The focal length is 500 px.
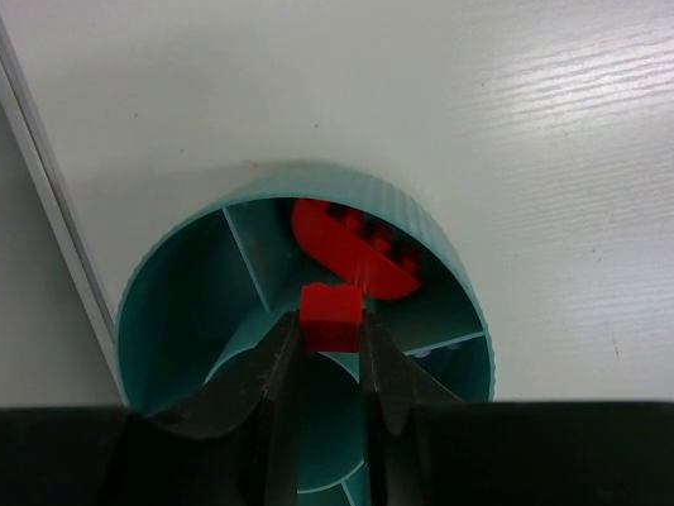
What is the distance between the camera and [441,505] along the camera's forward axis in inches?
1.62

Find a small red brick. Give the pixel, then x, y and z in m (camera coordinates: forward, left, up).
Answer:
(333, 305), at (0.137, 0.001, -0.014)

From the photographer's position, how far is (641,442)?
0.03m

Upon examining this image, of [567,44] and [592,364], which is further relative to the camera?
[592,364]

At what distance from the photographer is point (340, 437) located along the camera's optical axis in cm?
19.2

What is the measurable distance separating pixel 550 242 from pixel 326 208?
12.8cm

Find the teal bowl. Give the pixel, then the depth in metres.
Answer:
(154,324), 0.223 metres

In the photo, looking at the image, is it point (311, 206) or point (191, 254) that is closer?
point (311, 206)

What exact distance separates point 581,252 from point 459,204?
0.230 feet

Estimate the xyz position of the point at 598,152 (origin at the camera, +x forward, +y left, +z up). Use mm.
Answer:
(240, -130, 50)

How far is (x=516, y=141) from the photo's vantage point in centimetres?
24.4

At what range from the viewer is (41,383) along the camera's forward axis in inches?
13.35

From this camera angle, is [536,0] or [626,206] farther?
[626,206]

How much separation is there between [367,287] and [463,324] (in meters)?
0.05

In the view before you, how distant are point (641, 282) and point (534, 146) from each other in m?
0.10

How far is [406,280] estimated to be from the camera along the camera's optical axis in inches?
8.25

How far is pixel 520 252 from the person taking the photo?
261 millimetres

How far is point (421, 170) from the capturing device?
25.4 centimetres

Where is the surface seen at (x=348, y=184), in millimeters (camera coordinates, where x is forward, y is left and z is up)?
(207, -5, 29)
